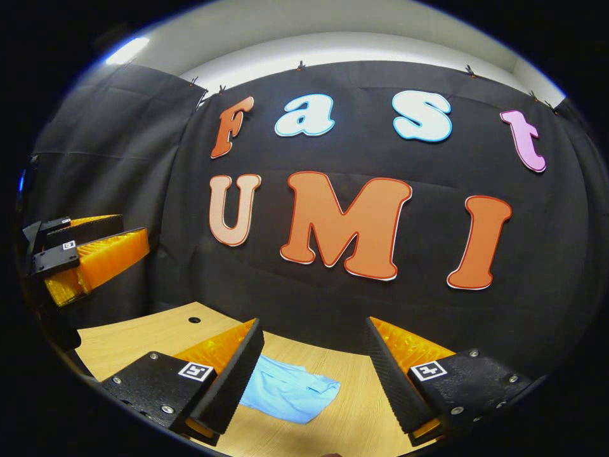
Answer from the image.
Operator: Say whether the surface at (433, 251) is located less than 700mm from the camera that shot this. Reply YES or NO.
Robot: YES
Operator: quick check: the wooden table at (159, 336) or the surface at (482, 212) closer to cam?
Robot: the surface at (482, 212)
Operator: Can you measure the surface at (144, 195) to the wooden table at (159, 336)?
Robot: 723mm
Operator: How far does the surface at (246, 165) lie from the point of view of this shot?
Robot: 724mm
